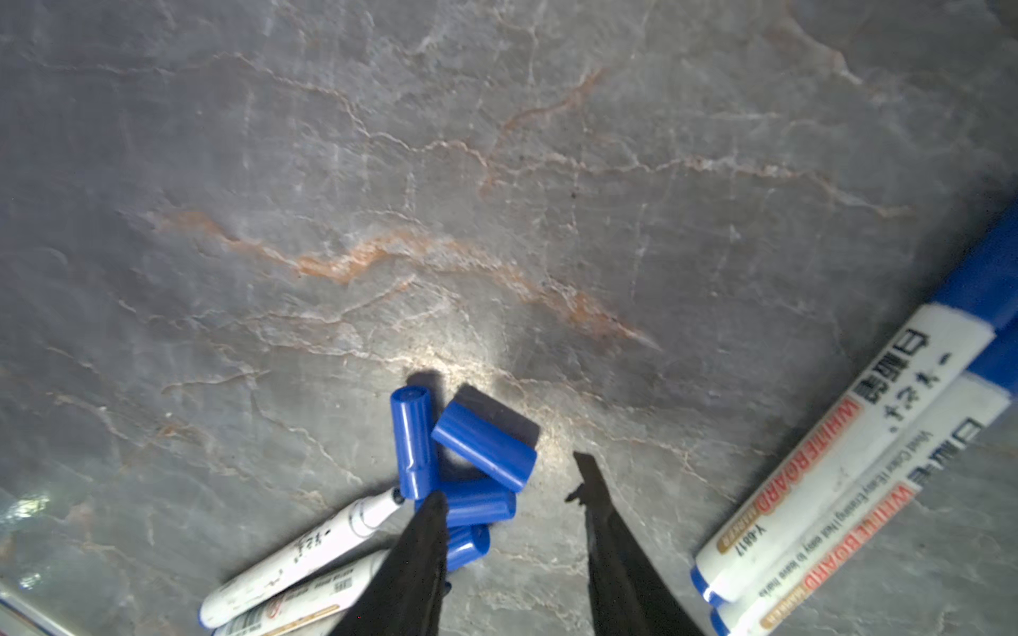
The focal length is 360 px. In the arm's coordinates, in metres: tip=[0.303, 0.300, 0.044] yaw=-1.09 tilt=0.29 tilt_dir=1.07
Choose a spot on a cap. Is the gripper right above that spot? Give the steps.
Cap: pixel (479, 503)
Spot straight below the gripper: (522, 457)
Gap right in the image ≈ -0.015 m
Gap up in the image ≈ -0.018 m
Image right, in the arm's axes = (cos(yaw), sin(yaw)) = (cos(-1.09), sin(-1.09)) = (0.462, -0.887)
Image up, in the arm's axes = (-sin(yaw), cos(yaw)) = (0.887, 0.462)
Move = gap right × image right + gap up × image up = -0.015 × (0.462, -0.887) + (-0.018) × (0.887, 0.462) = (-0.023, 0.005) m
Goal = tip + move = (0.303, 0.300) + (-0.023, 0.005) = (0.280, 0.305) m
Length of the move = √((-0.023)² + 0.005²) = 0.024 m
Lined up (within 0.02 m)? 0.024 ≥ 0.02, so no
